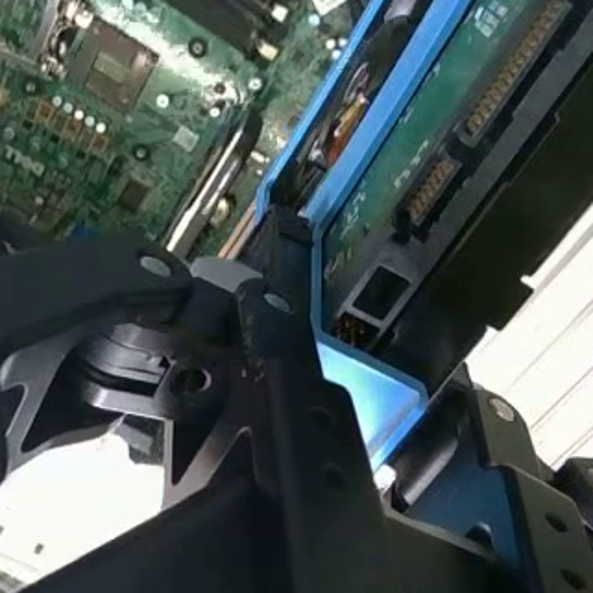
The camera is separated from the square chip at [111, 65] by 42.9 cm.
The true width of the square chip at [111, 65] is 4.3 cm.
